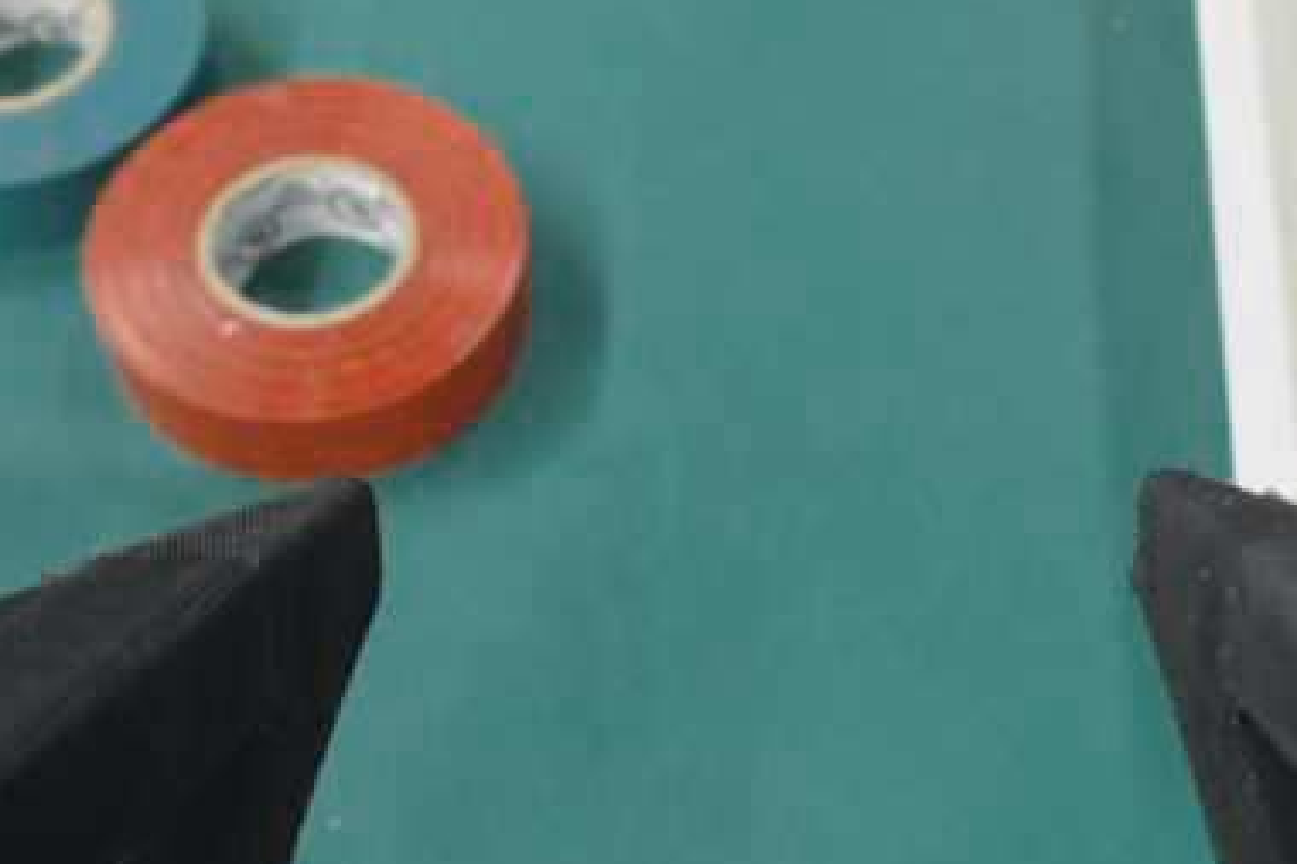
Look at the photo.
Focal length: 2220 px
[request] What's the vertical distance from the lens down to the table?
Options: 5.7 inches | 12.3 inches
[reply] 12.3 inches
